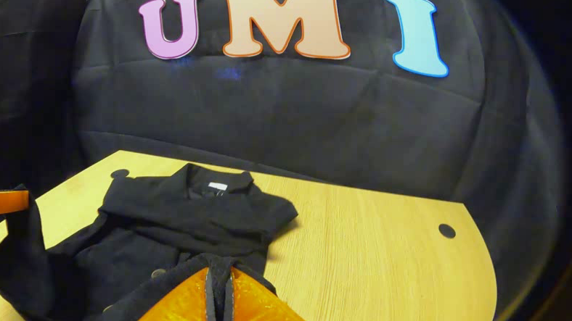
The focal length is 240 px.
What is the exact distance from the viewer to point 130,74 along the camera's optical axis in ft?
2.340

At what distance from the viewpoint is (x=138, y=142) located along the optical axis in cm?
82.9

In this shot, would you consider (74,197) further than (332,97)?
No

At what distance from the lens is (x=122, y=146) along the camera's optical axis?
0.852 metres

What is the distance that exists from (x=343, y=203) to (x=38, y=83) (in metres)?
1.208

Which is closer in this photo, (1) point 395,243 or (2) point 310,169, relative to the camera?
(1) point 395,243

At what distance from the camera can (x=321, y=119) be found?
0.671 meters

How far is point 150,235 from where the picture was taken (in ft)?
0.986

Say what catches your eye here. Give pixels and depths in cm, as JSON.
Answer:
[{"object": "garment", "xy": [189, 209], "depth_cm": 36.6}, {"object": "table", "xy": [370, 267], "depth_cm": 32.6}]

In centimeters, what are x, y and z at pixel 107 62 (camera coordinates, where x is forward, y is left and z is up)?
(70.1, 66.6, 49.4)

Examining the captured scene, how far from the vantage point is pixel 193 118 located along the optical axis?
29.46 inches

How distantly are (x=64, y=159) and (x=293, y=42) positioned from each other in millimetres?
1128

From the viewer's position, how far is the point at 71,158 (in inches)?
31.98

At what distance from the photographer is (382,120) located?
0.631 metres

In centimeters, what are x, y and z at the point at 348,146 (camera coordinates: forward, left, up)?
(68.2, -18.3, 4.8)

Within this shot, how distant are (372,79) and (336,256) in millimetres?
511

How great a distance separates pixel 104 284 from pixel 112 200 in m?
0.177

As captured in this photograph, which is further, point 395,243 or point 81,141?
point 81,141
